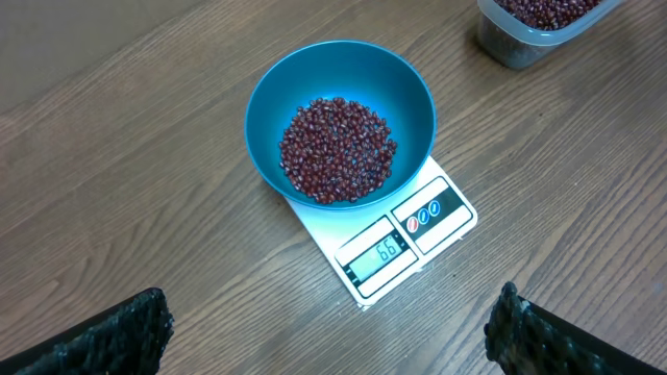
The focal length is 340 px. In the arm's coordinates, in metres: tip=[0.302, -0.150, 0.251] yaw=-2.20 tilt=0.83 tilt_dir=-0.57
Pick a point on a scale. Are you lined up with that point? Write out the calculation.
Scale: pixel (410, 247)
Where the gripper would land if lowered straight down: (349, 316)
Offset right in the image: about 0.062 m
Offset up in the image: about 0.065 m
Image right, in the arm's axes = (cos(yaw), sin(yaw)) = (cos(-2.20), sin(-2.20)) = (-0.589, -0.808)
Image up, in the arm's axes = (-sin(yaw), cos(yaw)) = (0.808, -0.589)
Move = offset right * image right + offset up * image up = 0.062 * (-0.589, -0.808) + 0.065 * (0.808, -0.589) = (0.016, -0.088) m
Goal = tip + move = (0.302, -0.150) + (0.016, -0.088) = (0.318, -0.238) m
Length of the move = sqrt(0.016^2 + (-0.088)^2) = 0.089 m
Lined up (within 0.02 m)? 0.089 >= 0.02, so no
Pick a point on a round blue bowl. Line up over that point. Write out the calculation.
Round blue bowl: pixel (410, 96)
Where the gripper would land if lowered straight down: (349, 316)
Offset right in the image: about 0.061 m
Offset up in the image: about 0.195 m
Image right, in the arm's axes = (cos(yaw), sin(yaw)) = (cos(-2.20), sin(-2.20)) = (-0.589, -0.808)
Image up, in the arm's axes = (-sin(yaw), cos(yaw)) = (0.808, -0.589)
Move = offset right * image right + offset up * image up = 0.061 * (-0.589, -0.808) + 0.195 * (0.808, -0.589) = (0.122, -0.164) m
Goal = tip + move = (0.302, -0.150) + (0.122, -0.164) = (0.424, -0.314) m
Length of the move = sqrt(0.122^2 + (-0.164)^2) = 0.204 m
Lined up already (within 0.02 m)? 0.204 >= 0.02, so no
